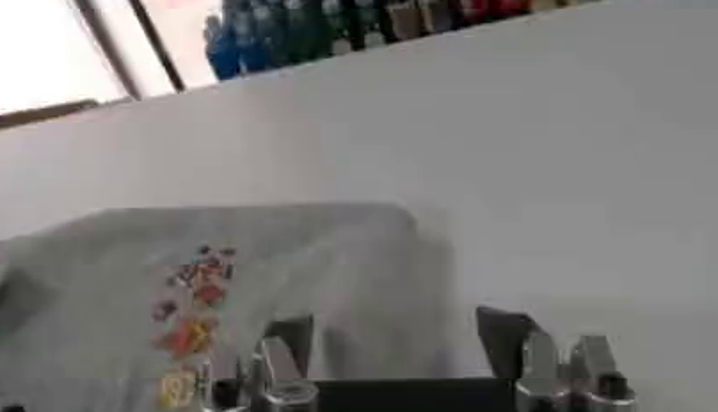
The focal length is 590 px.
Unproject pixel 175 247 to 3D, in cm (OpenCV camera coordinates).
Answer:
(-10.4, 2.4, 33.7)

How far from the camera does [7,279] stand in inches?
13.80

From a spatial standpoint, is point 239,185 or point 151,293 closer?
point 151,293

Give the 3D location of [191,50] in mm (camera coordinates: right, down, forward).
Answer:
(-587, -546, 2089)

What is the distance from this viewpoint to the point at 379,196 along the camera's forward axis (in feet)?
1.117

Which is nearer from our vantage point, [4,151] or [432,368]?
[432,368]

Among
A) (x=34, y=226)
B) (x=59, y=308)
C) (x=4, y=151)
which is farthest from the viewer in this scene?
(x=4, y=151)

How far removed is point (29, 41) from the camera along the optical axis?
2.188 m

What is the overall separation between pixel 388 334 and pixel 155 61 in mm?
2096

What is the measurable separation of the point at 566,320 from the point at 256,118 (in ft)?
0.968

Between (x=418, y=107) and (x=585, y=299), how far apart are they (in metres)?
0.196

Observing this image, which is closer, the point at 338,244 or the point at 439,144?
the point at 338,244

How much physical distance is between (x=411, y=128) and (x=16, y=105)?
8.114 feet

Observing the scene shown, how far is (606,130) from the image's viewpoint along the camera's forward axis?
32.3 cm

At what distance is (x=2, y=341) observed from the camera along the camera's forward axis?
0.323 meters

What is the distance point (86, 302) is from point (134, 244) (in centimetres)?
4.1

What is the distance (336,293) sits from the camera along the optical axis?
10.69 inches

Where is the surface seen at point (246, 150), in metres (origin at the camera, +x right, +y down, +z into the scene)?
(-0.080, -0.040, 0.426)

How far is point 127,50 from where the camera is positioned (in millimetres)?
2113

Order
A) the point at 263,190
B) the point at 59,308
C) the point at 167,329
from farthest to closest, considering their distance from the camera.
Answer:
the point at 263,190 → the point at 59,308 → the point at 167,329

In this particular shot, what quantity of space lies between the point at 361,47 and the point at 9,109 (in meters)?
1.780

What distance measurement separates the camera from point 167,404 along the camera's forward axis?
26.1 cm

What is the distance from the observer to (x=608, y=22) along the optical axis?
0.412m
